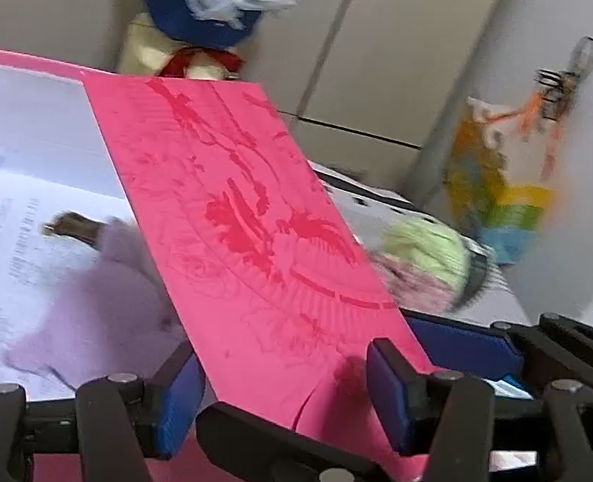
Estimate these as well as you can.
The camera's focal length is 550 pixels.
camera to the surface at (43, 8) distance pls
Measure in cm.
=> 90.8cm
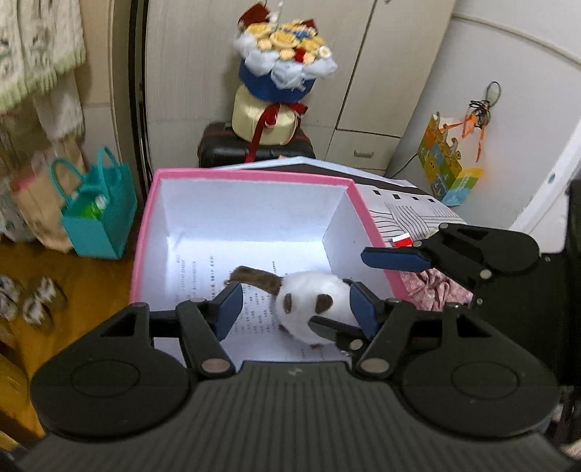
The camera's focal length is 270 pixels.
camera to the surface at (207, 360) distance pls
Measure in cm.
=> 6.1cm
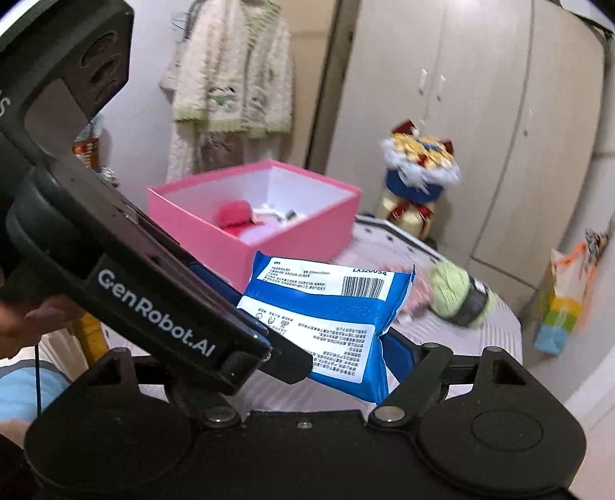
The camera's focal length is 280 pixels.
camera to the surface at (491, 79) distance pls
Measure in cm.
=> 72.4cm
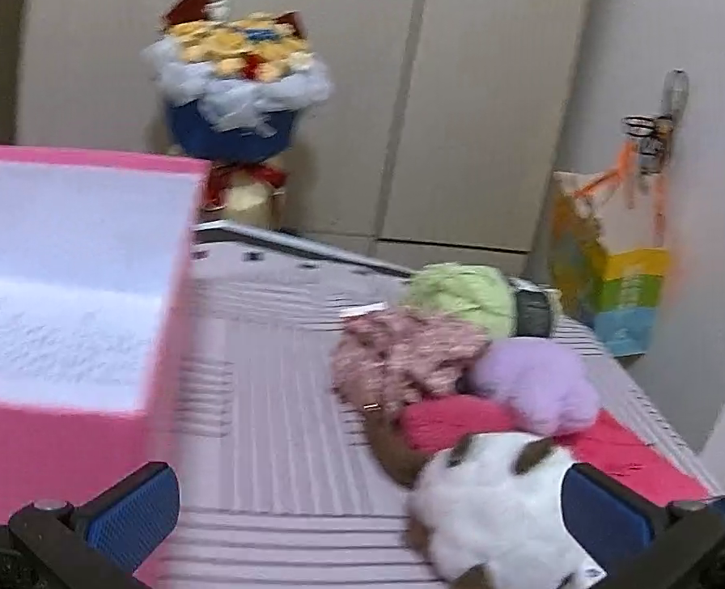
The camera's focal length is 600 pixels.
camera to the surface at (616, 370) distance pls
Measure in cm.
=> 52.1cm
